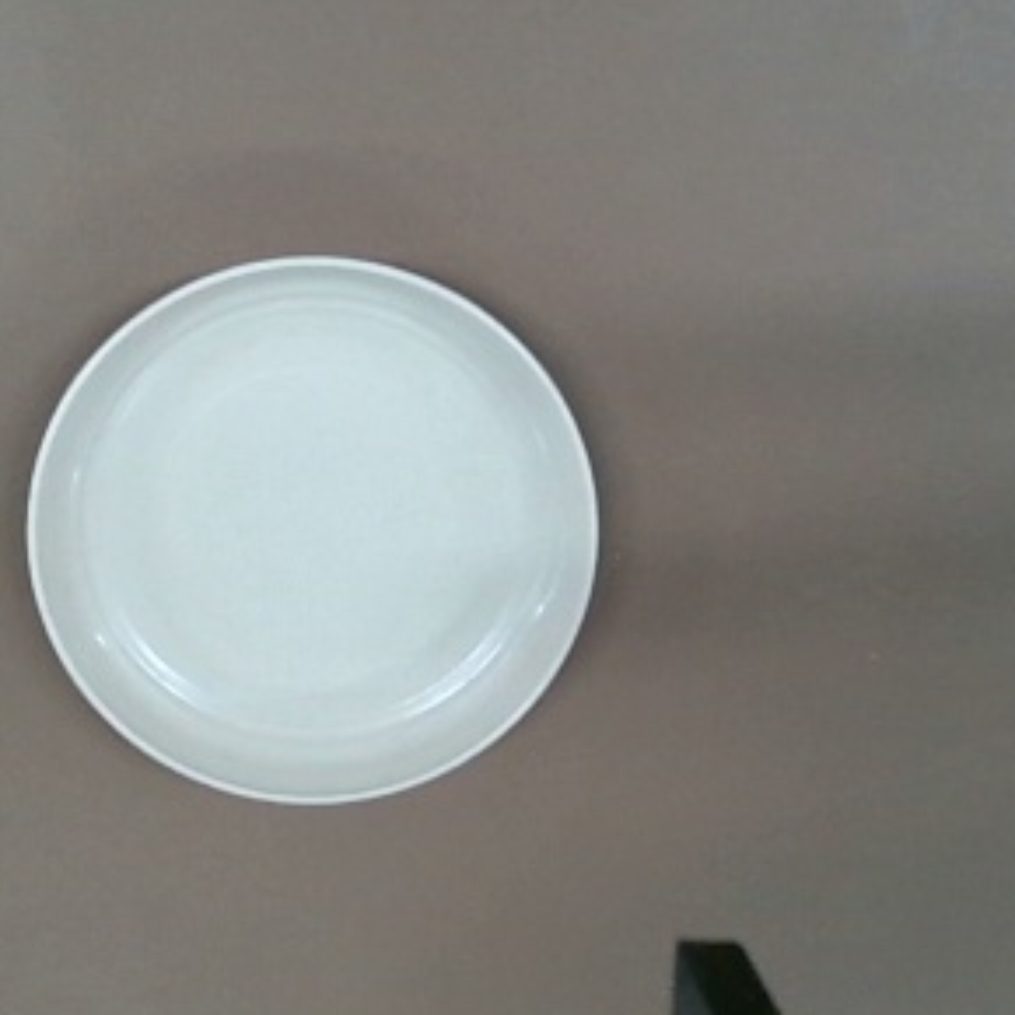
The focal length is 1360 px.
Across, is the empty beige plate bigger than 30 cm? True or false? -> False
